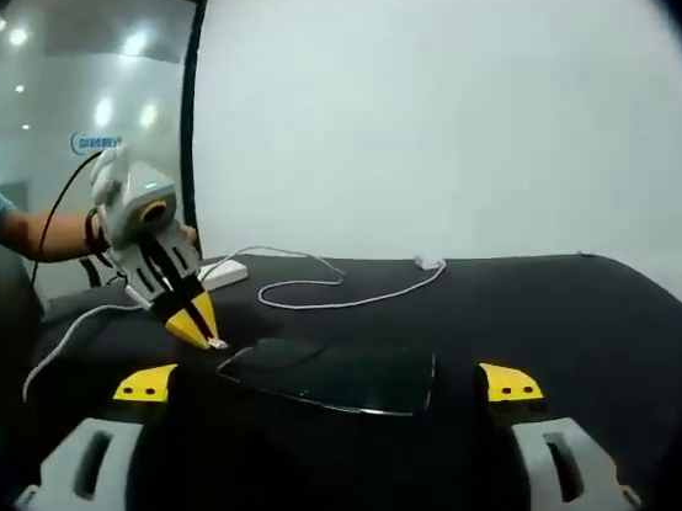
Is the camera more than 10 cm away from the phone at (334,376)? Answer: yep
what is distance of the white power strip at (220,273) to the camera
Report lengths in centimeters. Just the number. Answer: 47.3
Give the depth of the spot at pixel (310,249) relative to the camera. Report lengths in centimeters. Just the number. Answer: 73.5
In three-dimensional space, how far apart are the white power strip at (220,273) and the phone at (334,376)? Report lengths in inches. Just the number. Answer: 15.0
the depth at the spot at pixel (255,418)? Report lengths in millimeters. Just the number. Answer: 133
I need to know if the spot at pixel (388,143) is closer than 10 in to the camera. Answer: nope
